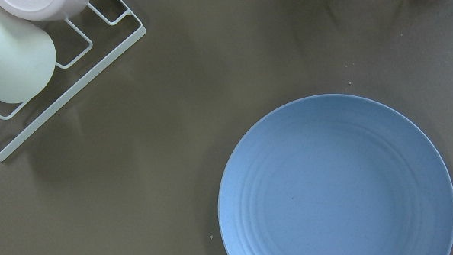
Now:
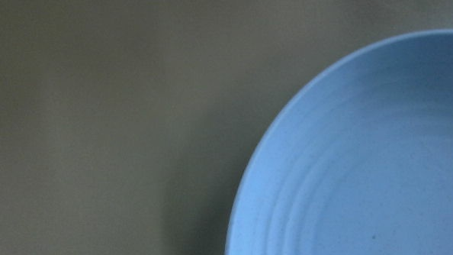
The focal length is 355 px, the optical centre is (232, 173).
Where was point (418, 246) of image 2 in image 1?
[317, 200]
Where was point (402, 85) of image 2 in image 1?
[298, 123]
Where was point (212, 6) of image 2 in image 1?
[205, 98]
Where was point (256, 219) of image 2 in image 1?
[233, 196]
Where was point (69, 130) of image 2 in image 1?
[148, 167]
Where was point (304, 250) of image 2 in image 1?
[259, 208]
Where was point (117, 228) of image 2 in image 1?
[174, 208]
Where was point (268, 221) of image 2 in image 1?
[239, 196]
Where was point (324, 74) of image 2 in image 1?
[254, 127]
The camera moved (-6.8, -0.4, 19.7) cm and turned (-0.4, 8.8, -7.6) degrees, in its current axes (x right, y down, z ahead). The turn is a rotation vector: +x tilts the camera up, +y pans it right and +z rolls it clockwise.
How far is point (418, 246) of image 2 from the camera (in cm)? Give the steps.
Same point in image 1: (317, 200)
Lens distortion: small
Without the rotation = (317, 200) rotated by (0.4, -8.8, 7.6) degrees = (257, 204)
Disparity in x = 257 - 418 = -161 px
Pixels from centre = 257 - 232 = 25 px
Depth = (focal length * move right - pixels from centre * move ahead) / disparity = (355 * (-6.8) - 25 * 19.7) / (-161) = (-2414 - 492.5) / (-161) = -2906.5 / (-161) = 18.1 cm
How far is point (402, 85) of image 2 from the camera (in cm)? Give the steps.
Same point in image 1: (298, 123)
Lens distortion: small
Without the rotation = (298, 123) rotated by (0.4, -8.8, 7.6) degrees = (249, 127)
Disparity in x = 249 - 402 = -153 px
Pixels from centre = 249 - 232 = 17 px
Depth = (focal length * move right - pixels from centre * move ahead) / disparity = (355 * (-6.8) - 17 * 19.7) / (-153) = (-2414 - 334.9) / (-153) = -2748.9 / (-153) = 18.0 cm
